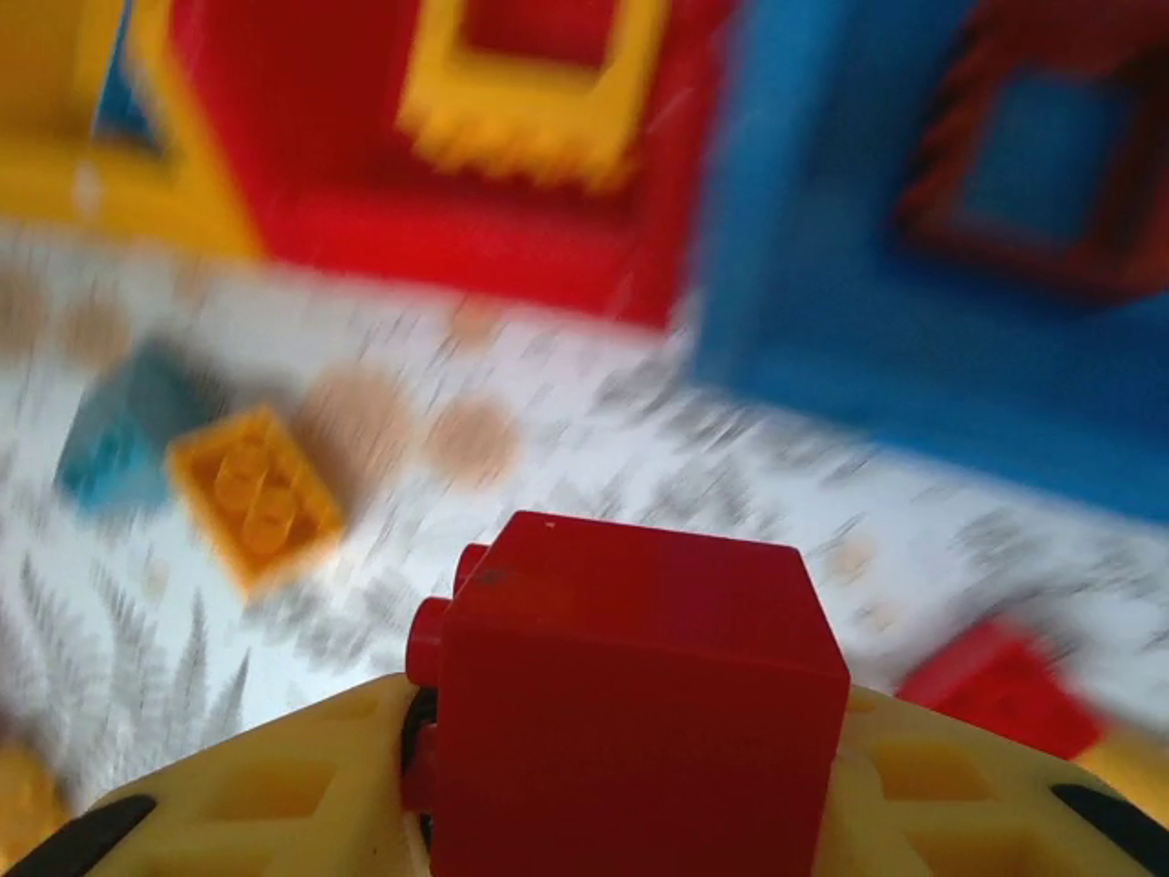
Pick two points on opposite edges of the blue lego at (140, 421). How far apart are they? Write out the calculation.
Actual size ~ 5.8 cm
Opposite edges: (88, 514), (175, 359)
Apparent size = sqrt((175 - 88)**2 + (514 - 359)**2) = 178 px
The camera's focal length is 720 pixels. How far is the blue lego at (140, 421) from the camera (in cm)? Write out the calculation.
Depth = focal length * actual size / apparent size = 720 * 5.8 / 178 = 23.5 cm
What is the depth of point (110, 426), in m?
0.208
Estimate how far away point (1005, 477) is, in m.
0.157
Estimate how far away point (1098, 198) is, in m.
0.190
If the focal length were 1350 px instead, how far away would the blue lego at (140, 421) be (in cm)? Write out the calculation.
Depth = focal length * actual size / apparent size = 1350 * 5.8 / 178 = 44.0 cm
